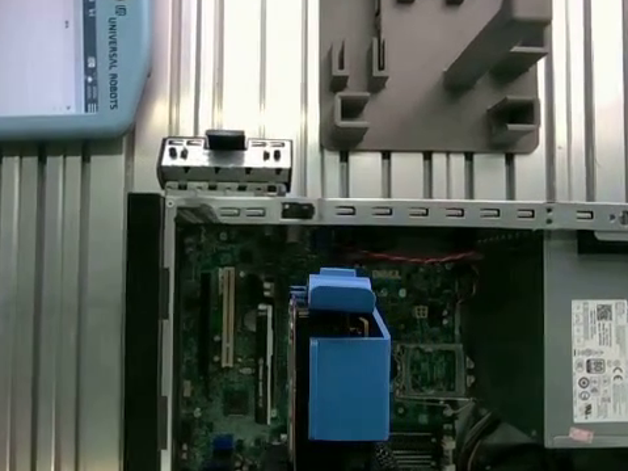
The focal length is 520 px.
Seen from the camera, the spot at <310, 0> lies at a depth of 498 millimetres.
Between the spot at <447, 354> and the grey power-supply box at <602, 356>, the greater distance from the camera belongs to the spot at <447, 354>.
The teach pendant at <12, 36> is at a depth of 449 millimetres.
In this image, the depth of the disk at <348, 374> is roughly 128 millimetres.
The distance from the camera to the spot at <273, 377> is 436 millimetres.
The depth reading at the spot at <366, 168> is 489 millimetres.
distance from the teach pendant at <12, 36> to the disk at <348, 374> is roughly 470 millimetres
